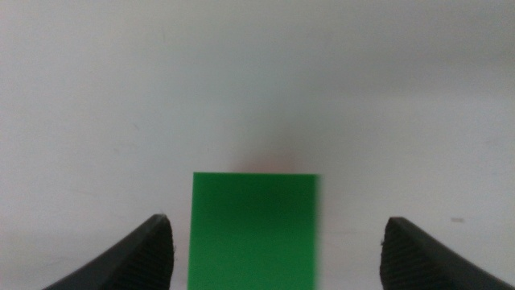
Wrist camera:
Operator: How far is the green cube @ (253, 229) displaced sideways from the gripper fingers (cm)?
Robot: 0.7cm to the left
Operator: How much farther forward along the approach axis is the green cube @ (253, 229) than the fingertips (cm)?
Robot: 2.1cm
